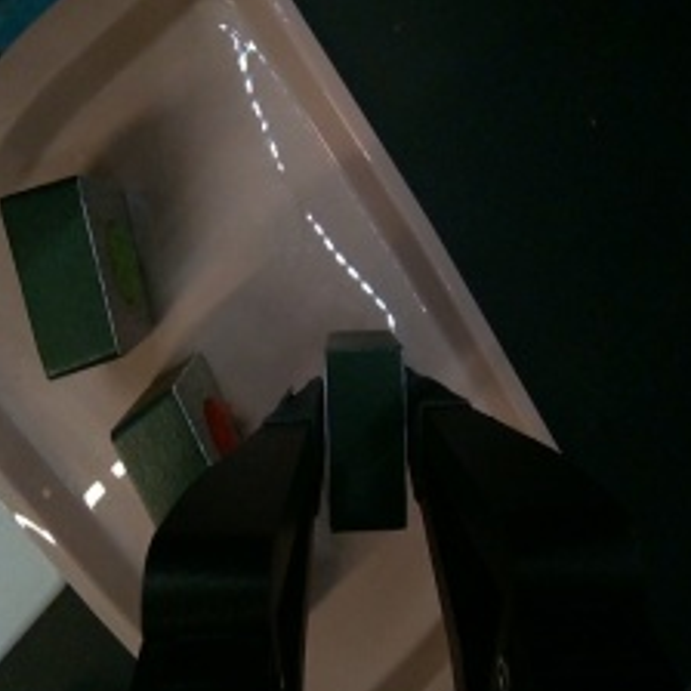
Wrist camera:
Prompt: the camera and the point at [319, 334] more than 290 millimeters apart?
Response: No

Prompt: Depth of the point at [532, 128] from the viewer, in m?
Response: 0.19 meters

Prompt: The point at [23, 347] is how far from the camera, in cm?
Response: 17 centimeters

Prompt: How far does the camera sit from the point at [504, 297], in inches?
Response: 8 inches

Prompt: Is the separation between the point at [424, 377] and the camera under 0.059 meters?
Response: No

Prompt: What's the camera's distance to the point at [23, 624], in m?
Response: 0.19 meters

